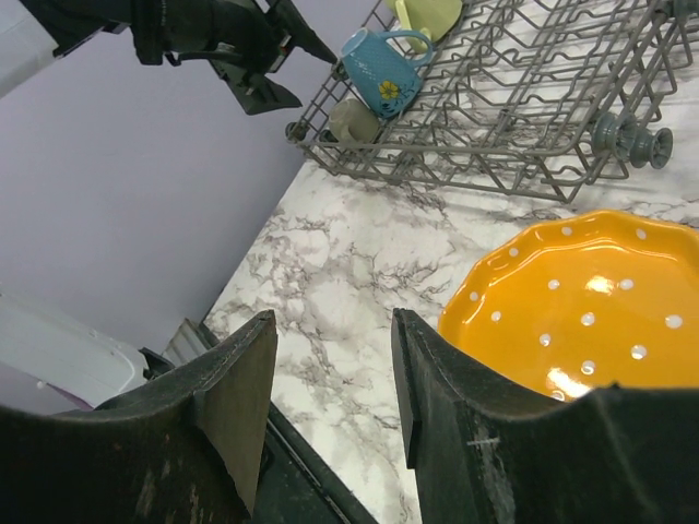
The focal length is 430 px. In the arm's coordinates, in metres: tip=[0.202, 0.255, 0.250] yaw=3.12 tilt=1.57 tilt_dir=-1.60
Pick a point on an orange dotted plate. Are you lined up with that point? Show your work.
Orange dotted plate: at (583, 305)
Going straight down, the gripper lands at: (565, 466)
Error right in the image ≈ 0.056 m
Error up in the image ≈ 0.080 m
Image right, in the arm's axes = (cos(yaw), sin(yaw)) = (cos(3.12), sin(3.12)) = (-1.000, 0.022)
Image up, in the arm's axes = (-sin(yaw), cos(yaw)) = (-0.022, -1.000)
Move = error right × image right + error up × image up = 0.056 × (-1.000, 0.022) + 0.080 × (-0.022, -1.000) = (-0.058, -0.079) m
Goal = tip + move = (0.202, 0.255) + (-0.058, -0.079) = (0.144, 0.176) m
Length of the move = √((-0.058)² + (-0.079)²) = 0.098 m
Lined up (within 0.02 m)? 0.098 ≥ 0.02, so no
